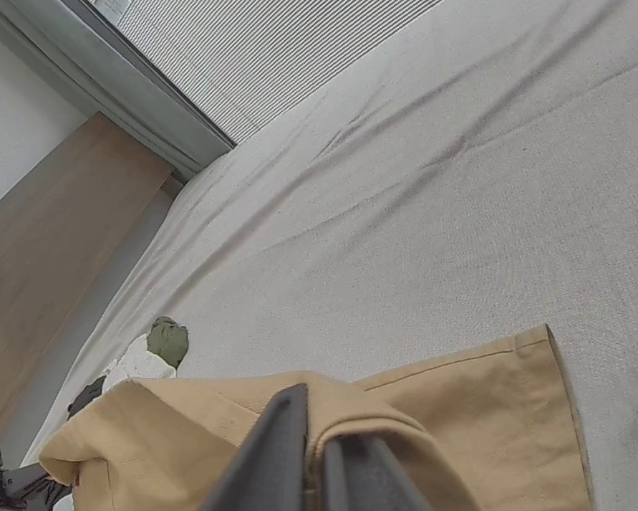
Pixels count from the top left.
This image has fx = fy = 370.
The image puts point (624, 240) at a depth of 20.1 cm.
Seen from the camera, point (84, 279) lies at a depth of 105.3 cm.
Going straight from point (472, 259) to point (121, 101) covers 133.1 cm.
